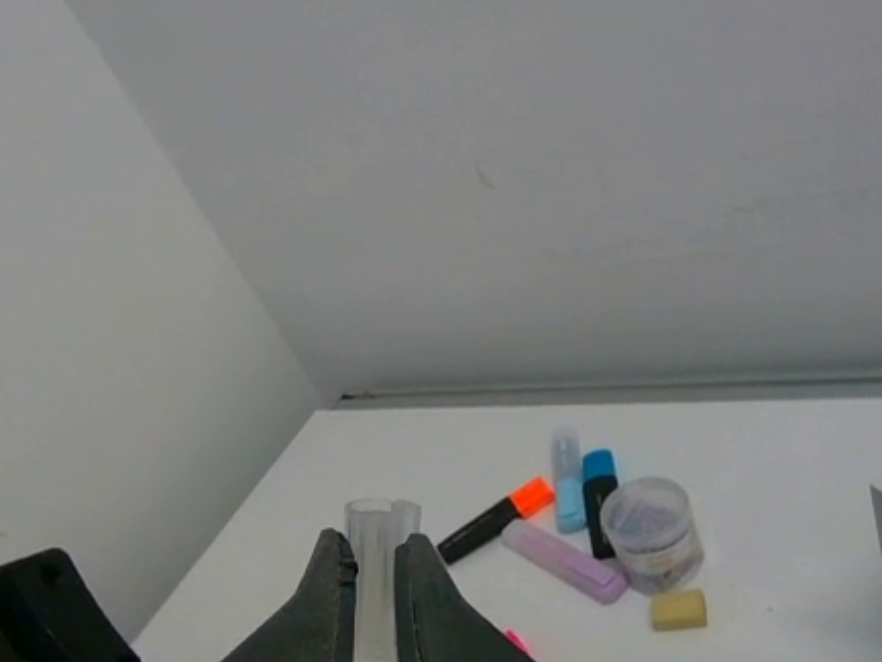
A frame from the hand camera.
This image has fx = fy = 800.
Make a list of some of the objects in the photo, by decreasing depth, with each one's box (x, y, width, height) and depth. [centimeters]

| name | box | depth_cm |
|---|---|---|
| light blue marker | [552, 428, 35, 106] | 68.1 |
| black orange marker | [438, 477, 116, 87] | 65.7 |
| purple marker | [501, 519, 126, 86] | 57.9 |
| clear plastic cup | [601, 479, 102, 114] | 52.9 |
| yellow sponge block | [650, 589, 57, 42] | 50.8 |

